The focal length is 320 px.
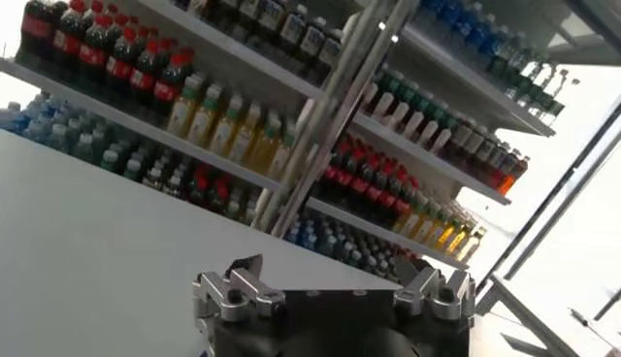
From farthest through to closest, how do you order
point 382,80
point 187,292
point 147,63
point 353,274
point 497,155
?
point 497,155, point 382,80, point 147,63, point 353,274, point 187,292

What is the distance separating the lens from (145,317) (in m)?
0.341

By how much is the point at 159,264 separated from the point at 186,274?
3.7cm

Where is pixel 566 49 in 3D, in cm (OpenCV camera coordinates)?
(120.6, -63.1, 149.7)

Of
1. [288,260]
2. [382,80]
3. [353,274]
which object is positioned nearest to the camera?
[288,260]

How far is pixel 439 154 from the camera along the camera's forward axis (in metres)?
1.315

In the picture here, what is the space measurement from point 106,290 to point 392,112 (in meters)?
1.092

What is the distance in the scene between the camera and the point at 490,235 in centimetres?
214.3

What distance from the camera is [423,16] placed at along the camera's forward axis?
115.1 cm

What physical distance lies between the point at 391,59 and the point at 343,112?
1.894ft

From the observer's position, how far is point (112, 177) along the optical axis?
52.7cm

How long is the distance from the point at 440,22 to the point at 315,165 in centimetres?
71.1

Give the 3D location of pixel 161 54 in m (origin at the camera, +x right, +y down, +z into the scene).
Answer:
(-0.471, -0.407, 1.004)

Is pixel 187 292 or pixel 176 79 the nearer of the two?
pixel 187 292

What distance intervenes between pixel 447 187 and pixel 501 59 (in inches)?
28.37

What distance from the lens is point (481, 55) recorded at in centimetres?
123.1

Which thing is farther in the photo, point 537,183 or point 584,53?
point 537,183

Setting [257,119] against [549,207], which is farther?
[549,207]

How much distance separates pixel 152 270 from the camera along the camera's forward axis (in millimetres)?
403

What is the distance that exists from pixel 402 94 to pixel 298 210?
0.584 m

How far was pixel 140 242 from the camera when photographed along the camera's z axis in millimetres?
433

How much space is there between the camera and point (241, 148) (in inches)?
43.58

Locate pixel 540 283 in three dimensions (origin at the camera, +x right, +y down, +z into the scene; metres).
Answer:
(1.803, 0.782, 2.483)
